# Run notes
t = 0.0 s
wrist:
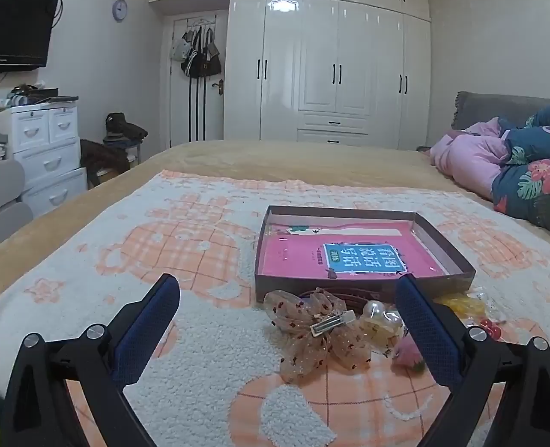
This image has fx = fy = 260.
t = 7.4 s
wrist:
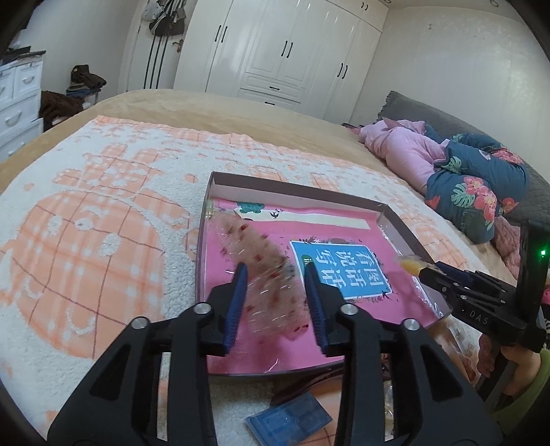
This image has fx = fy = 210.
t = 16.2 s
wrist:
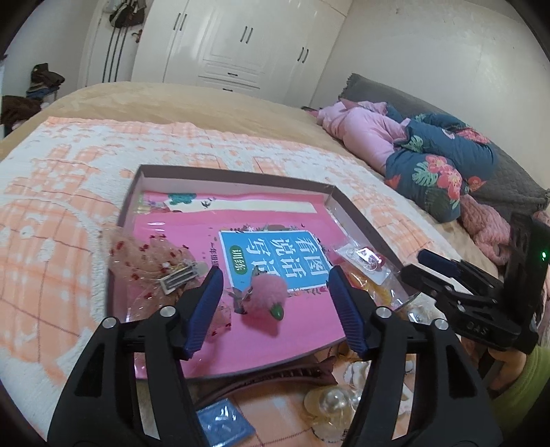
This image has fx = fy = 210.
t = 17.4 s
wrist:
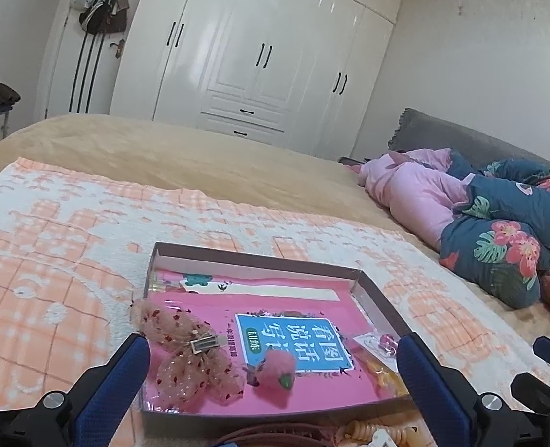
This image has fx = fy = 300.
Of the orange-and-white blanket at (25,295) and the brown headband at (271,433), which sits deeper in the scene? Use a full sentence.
Comparing the brown headband at (271,433) and the orange-and-white blanket at (25,295), the more distant object is the orange-and-white blanket.
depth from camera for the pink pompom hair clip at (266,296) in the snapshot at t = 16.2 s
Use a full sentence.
From where the picture was taken, the pink pompom hair clip at (266,296) in the snapshot at t = 16.2 s is about 14.8 centimeters away.
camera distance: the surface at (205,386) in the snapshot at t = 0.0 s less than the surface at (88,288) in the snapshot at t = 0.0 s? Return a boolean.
True
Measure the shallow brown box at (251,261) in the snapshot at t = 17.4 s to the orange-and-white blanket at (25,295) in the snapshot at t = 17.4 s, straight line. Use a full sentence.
distance from the shallow brown box at (251,261) in the snapshot at t = 17.4 s to the orange-and-white blanket at (25,295) in the snapshot at t = 17.4 s is roughly 27.9 centimeters
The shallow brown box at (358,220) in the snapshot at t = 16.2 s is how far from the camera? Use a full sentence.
The shallow brown box at (358,220) in the snapshot at t = 16.2 s appears at a camera distance of 30.5 centimeters.
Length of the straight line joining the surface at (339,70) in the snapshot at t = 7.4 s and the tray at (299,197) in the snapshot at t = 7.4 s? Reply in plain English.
Straight-line distance, the surface at (339,70) in the snapshot at t = 7.4 s to the tray at (299,197) in the snapshot at t = 7.4 s: 276.5 centimeters.
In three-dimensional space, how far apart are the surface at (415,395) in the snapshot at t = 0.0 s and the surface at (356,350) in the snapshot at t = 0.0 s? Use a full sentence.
The real-world distance between the surface at (415,395) in the snapshot at t = 0.0 s and the surface at (356,350) in the snapshot at t = 0.0 s is approximately 7.2 centimeters.
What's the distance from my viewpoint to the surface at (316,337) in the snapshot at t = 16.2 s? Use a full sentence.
The estimated depth of the surface at (316,337) in the snapshot at t = 16.2 s from the camera is 16.4 centimeters.
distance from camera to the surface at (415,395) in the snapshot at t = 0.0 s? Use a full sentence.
The camera sees the surface at (415,395) in the snapshot at t = 0.0 s at a depth of 16.7 centimeters.
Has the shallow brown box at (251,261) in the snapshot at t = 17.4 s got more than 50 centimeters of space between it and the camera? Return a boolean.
False
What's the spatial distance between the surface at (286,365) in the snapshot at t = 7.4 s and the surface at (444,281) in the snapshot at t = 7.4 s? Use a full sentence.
The segment joining the surface at (286,365) in the snapshot at t = 7.4 s and the surface at (444,281) in the snapshot at t = 7.4 s has a length of 16.9 centimeters.
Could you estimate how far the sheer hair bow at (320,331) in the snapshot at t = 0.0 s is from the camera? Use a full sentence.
In camera coordinates, the sheer hair bow at (320,331) in the snapshot at t = 0.0 s has a depth of 21.1 centimeters.
